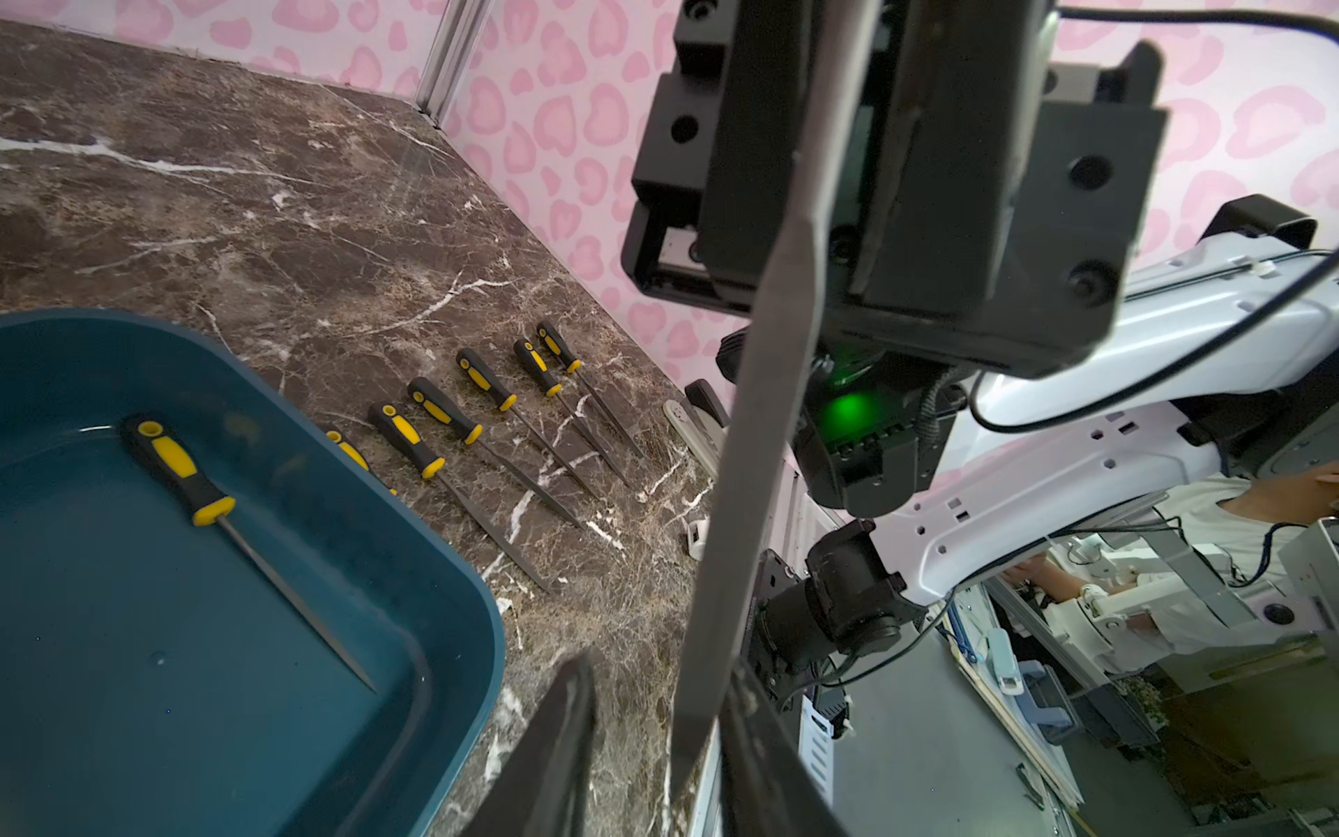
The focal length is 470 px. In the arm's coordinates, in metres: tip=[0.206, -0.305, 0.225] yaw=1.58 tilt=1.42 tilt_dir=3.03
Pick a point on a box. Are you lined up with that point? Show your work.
Box: at (464, 601)
Going straight down, the gripper lands: below the image
Gap right in the image ≈ -0.001 m
Gap up in the image ≈ 0.095 m
Image right, in the arm's axes = (cos(yaw), sin(yaw)) = (cos(1.58), sin(1.58)) = (-0.009, 1.000)
Image up, in the arm's axes = (-sin(yaw), cos(yaw)) = (-1.000, -0.009)
Move = gap right · image right + gap up · image up = -0.001 · (-0.009, 1.000) + 0.095 · (-1.000, -0.009) = (-0.095, -0.002) m
New position = tip + move = (0.206, -0.305) + (-0.095, -0.002) = (0.111, -0.307) m
Distance to move = √((-0.095)² + (-0.002)²) = 0.095 m
Lined up (within 0.02 m)? 0.095 ≥ 0.02, so no
